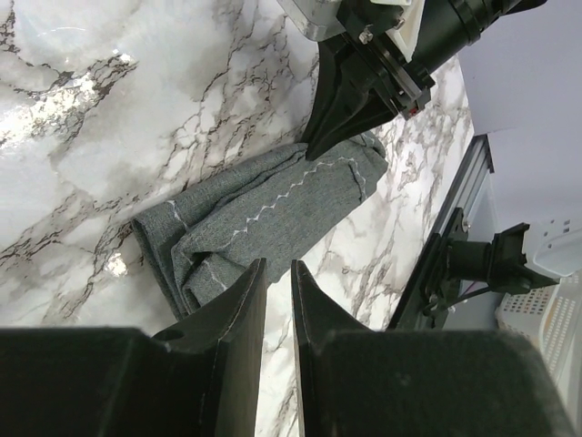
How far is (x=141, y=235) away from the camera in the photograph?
0.197 metres

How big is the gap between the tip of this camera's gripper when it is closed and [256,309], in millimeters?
44

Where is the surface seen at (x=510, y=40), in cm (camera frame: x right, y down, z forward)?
(36.0, -30.2, 58.3)

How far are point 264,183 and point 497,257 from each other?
399mm

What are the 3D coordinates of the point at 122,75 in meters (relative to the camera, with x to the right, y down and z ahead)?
(-0.098, -0.084, 0.201)

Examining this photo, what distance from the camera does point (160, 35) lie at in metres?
0.218

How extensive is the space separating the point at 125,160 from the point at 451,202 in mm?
539

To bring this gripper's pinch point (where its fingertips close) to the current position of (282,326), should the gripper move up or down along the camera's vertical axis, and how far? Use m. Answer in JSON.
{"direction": "down", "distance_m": 0.069}

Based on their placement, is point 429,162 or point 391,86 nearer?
point 391,86

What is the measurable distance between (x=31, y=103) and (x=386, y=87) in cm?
18.9

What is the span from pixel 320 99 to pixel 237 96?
6.1 cm

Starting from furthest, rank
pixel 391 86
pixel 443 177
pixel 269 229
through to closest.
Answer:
pixel 443 177, pixel 269 229, pixel 391 86

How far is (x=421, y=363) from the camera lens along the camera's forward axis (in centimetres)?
3.1

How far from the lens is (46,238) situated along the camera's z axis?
0.578 feet

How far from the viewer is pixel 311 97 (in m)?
0.327

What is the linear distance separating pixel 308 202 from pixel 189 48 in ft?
0.468

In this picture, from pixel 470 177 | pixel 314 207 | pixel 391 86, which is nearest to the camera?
pixel 391 86

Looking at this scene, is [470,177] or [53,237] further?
[470,177]

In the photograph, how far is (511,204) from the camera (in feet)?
2.576

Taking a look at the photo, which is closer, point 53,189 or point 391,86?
point 53,189

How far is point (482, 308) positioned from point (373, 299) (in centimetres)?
46.7

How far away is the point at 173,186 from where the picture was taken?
0.743 feet

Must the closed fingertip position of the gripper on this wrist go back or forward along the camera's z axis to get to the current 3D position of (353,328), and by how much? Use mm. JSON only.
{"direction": "back", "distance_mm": 73}

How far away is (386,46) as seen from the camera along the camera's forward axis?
0.192 metres

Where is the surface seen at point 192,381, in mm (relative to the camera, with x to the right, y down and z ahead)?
(-14, 22, 49)

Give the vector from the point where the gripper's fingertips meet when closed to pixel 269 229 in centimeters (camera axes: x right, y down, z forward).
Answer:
(-1.1, -1.4, 11.3)

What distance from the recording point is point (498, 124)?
2.249ft
